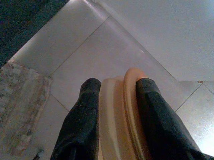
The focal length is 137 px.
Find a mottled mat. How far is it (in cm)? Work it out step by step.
Position in the image: (20, 110)
Edges: (24, 151), (25, 67)
Apparent span = √((25 - 24)² + (151 - 67)²) = 84 px
Actual span ≈ 41.3 cm
Distance = focal length × actual span / apparent span = 137 × 41.3 / 84 = 67.4 cm
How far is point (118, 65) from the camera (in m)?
0.695
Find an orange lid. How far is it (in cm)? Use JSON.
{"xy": [119, 110], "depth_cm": 7.0}
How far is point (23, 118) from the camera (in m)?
0.664
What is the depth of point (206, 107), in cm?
68.0
